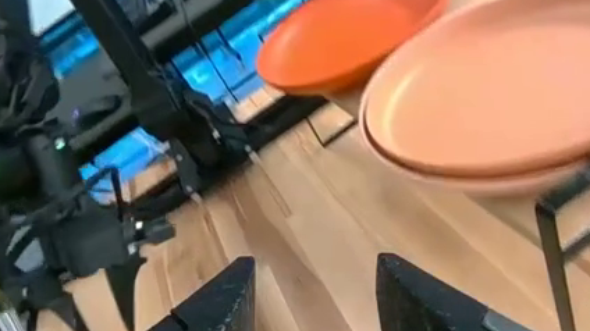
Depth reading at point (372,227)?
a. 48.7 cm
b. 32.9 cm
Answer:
a.
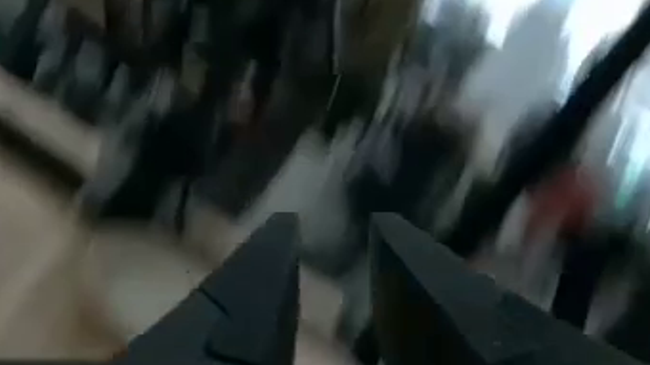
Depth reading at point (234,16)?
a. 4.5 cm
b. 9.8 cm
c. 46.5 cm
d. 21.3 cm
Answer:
c.
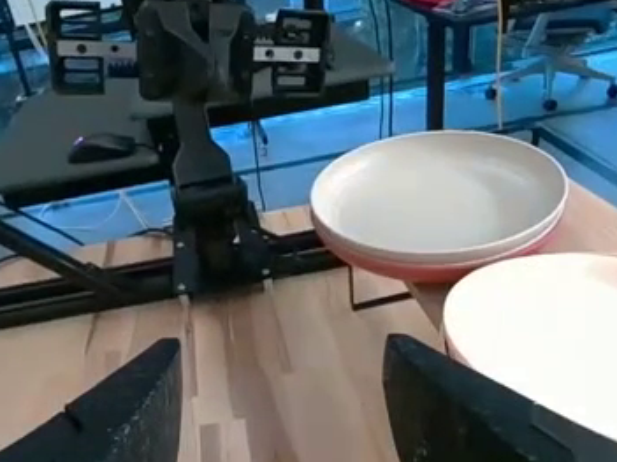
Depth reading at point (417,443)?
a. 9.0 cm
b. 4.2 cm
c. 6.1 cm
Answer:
a.
